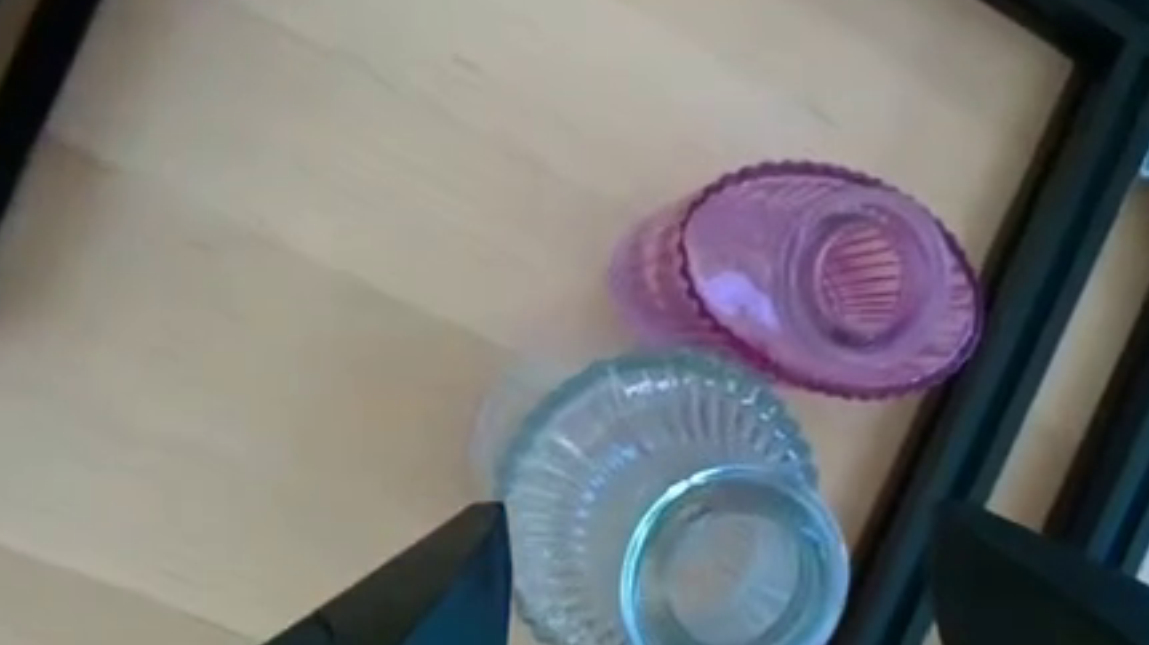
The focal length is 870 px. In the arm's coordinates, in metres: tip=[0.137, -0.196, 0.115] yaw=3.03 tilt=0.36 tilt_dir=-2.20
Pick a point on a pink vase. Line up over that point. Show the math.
Pink vase: at (819, 273)
Where the gripper would land: (685, 534)
Offset right in the picture ≈ 0.035 m
Offset up in the picture ≈ 0.041 m
Picture right, in the arm's axes = (cos(yaw), sin(yaw)) = (cos(3.03), sin(3.03)) = (-0.994, 0.111)
Picture up, in the arm's axes = (-sin(yaw), cos(yaw)) = (-0.111, -0.994)
Move = offset right × picture right + offset up × picture up = 0.035 × (-0.994, 0.111) + 0.041 × (-0.111, -0.994) = (-0.039, -0.037) m
Target = tip + move = (0.137, -0.196) + (-0.039, -0.037) = (0.098, -0.233) m
Length of the move = √((-0.039)² + (-0.037)²) = 0.054 m
Lined up before the move (within 0.02 m)? 0.054 ≥ 0.02, so no
